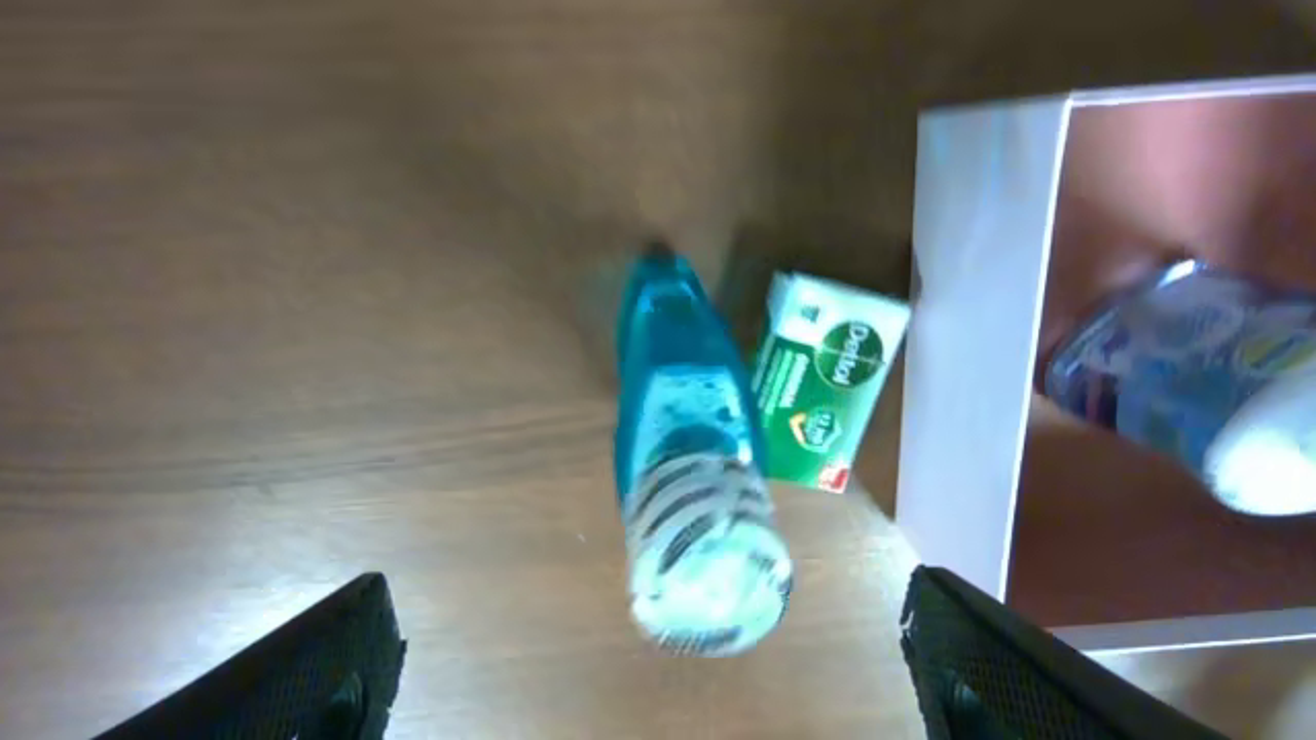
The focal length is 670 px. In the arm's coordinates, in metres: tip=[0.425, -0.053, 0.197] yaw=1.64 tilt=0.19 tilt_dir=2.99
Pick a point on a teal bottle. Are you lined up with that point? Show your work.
Teal bottle: at (689, 484)
Spot straight below the gripper: (646, 454)
Gap right in the image ≈ 0.009 m
Gap up in the image ≈ -0.002 m
Image right, in the arm's axes = (cos(yaw), sin(yaw)) = (cos(1.64), sin(1.64)) = (-0.069, 0.998)
Image up, in the arm's axes = (-sin(yaw), cos(yaw)) = (-0.998, -0.069)
Move = gap right × image right + gap up × image up = 0.009 × (-0.069, 0.998) + (-0.002) × (-0.998, -0.069) = (0.001, 0.009) m
Target = tip + move = (0.425, -0.053) + (0.001, 0.009) = (0.426, -0.044) m
Length of the move = √(0.001² + 0.009²) = 0.009 m
Lined up (within 0.02 m)? 0.009 < 0.02, so yes
